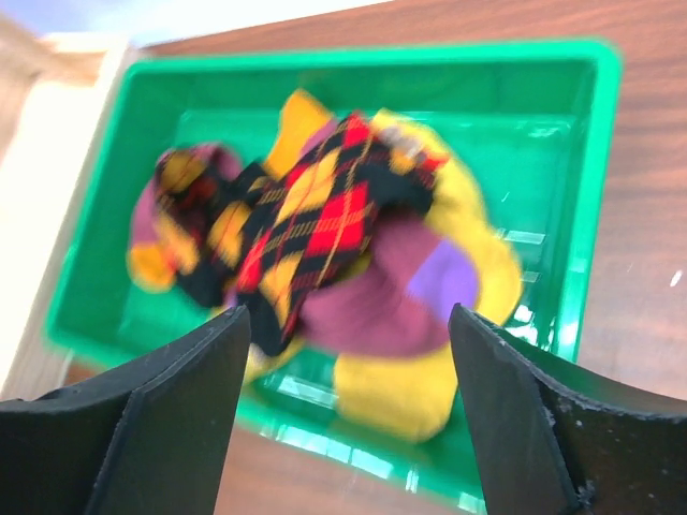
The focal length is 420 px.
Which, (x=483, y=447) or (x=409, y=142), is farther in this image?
(x=409, y=142)

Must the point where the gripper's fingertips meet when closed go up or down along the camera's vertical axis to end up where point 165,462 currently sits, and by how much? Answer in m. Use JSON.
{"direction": "down", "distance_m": 0.022}

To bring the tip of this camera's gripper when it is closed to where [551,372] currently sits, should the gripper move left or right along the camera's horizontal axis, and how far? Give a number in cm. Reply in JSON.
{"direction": "right", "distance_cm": 4.2}

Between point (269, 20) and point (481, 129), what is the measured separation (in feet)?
0.78

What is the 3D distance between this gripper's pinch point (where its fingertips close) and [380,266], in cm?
10.7

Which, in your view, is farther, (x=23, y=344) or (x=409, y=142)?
(x=23, y=344)

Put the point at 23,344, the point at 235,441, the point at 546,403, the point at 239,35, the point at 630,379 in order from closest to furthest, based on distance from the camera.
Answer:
1. the point at 546,403
2. the point at 630,379
3. the point at 235,441
4. the point at 23,344
5. the point at 239,35

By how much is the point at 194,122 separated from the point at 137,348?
0.21 metres

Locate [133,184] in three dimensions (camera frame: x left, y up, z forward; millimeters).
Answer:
(192, 71, 369)

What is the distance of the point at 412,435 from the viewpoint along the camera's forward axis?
0.849 ft

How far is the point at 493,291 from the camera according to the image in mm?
241

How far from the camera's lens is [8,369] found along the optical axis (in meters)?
0.35

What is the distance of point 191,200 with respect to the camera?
0.994 feet

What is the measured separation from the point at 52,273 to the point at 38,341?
62mm

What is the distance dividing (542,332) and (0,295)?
527mm

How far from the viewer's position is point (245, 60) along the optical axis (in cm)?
30.5

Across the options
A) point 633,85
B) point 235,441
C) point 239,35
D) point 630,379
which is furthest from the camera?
point 239,35

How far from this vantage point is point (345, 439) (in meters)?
0.23

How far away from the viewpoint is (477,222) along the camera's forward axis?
0.818ft

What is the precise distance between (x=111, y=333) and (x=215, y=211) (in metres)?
0.16

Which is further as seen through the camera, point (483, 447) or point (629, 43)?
point (629, 43)

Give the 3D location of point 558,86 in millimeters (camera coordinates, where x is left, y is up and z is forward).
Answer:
(-119, 103, 241)

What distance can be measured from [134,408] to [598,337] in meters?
0.25

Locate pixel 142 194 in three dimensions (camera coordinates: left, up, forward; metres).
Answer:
(0.182, 0.060, 0.365)

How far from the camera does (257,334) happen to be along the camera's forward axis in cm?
27.8

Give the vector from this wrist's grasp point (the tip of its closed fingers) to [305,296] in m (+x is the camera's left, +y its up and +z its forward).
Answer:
(0.025, 0.000, 0.089)

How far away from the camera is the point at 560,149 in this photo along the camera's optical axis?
10.59 inches
